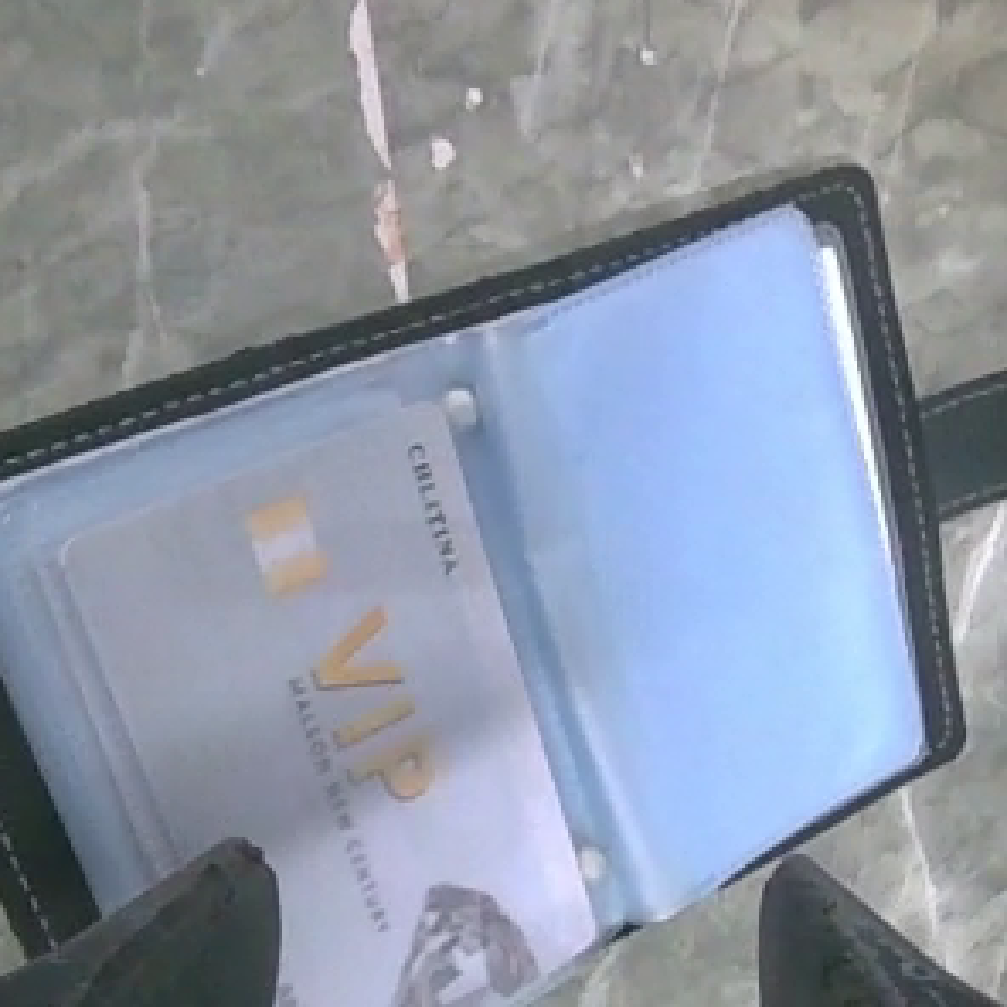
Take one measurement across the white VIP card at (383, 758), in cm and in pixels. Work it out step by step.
True span: about 5.2 cm
Opposite edges: (172, 840), (527, 703)
Span in pixels = sqrt((527 - 172)^2 + (840 - 703)^2) = 381 px
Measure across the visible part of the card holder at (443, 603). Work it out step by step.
True span: about 10.0 cm
Opposite edges: (457, 294), (722, 883)
Span in pixels = sqrt((722 - 457)^2 + (883 - 294)^2) = 646 px
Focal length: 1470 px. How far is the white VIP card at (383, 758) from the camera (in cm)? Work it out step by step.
Depth = focal length * true span / span in pixels = 1470 * 5.2 / 381 = 20.1 cm
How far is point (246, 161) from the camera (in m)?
0.187
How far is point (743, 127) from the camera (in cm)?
22.1
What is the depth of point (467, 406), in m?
0.196
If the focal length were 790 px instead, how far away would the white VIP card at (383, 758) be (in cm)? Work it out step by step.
Depth = focal length * true span / span in pixels = 790 * 5.2 / 381 = 10.8 cm
